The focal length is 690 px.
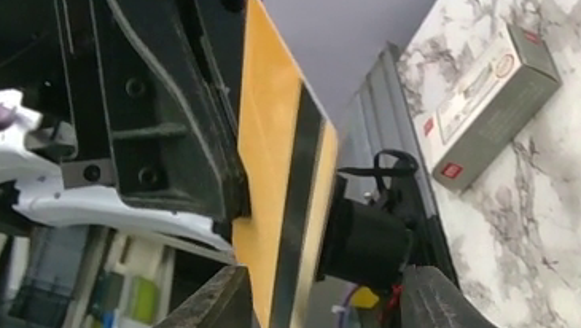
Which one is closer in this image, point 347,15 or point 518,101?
point 518,101

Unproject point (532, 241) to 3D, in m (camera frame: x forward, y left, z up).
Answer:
(0.410, -0.149, -0.047)

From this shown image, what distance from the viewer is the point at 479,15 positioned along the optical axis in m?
0.582

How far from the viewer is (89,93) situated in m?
0.251

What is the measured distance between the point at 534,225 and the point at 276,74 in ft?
1.044

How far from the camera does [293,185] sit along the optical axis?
143 millimetres

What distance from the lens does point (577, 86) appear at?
1.381 ft

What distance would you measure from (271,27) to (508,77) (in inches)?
13.07

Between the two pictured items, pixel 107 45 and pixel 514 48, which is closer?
pixel 107 45

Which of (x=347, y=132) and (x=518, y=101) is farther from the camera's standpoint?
(x=347, y=132)

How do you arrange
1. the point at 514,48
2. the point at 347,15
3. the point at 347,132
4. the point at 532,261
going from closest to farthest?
the point at 532,261 → the point at 514,48 → the point at 347,15 → the point at 347,132

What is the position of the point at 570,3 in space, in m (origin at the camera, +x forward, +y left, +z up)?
(0.460, -0.193, 0.110)

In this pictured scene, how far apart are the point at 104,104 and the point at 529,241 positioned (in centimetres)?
27.7

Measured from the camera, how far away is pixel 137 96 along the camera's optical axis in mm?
238

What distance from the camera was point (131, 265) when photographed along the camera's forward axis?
2.650m

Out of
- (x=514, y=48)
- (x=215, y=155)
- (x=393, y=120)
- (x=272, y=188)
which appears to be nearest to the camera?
(x=272, y=188)

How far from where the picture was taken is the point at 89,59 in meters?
0.247

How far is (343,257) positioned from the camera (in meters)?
0.517

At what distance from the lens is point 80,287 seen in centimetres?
246.9

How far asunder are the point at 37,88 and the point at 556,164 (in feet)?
0.966

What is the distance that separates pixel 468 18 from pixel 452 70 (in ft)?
0.162

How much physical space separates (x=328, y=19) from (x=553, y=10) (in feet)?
0.992

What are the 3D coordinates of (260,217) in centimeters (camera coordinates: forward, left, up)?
(17.0, 0.7, -1.3)
